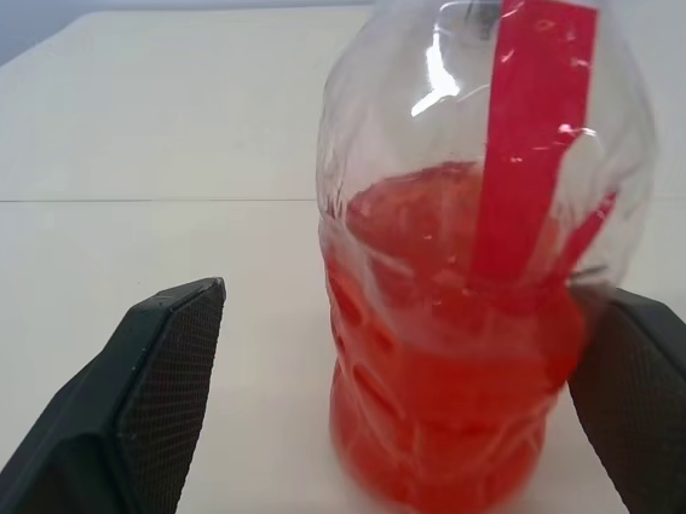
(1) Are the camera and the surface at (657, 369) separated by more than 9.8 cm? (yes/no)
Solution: No
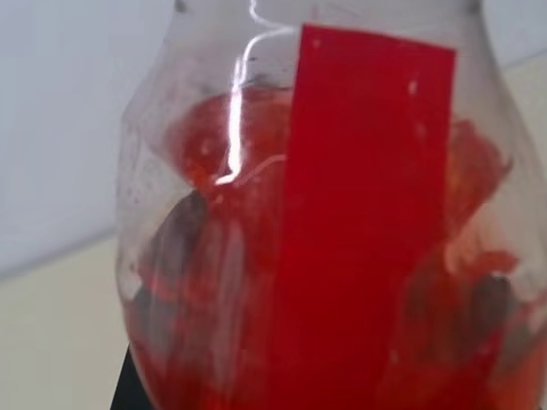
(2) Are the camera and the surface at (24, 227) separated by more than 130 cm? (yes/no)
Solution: No
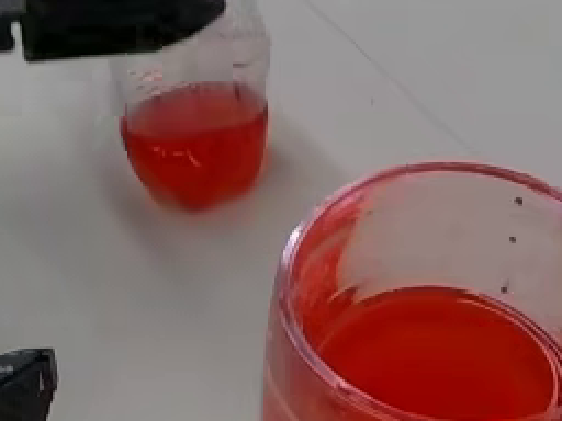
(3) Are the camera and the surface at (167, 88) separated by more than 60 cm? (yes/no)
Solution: No
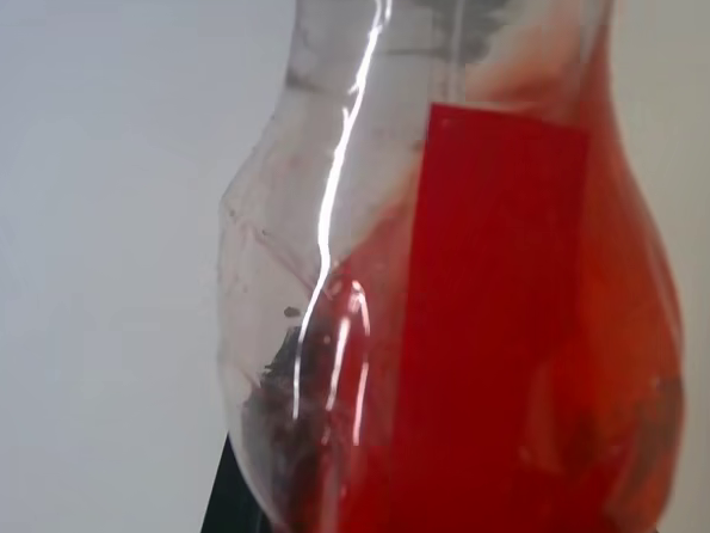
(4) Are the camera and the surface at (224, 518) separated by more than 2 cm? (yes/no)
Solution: Yes
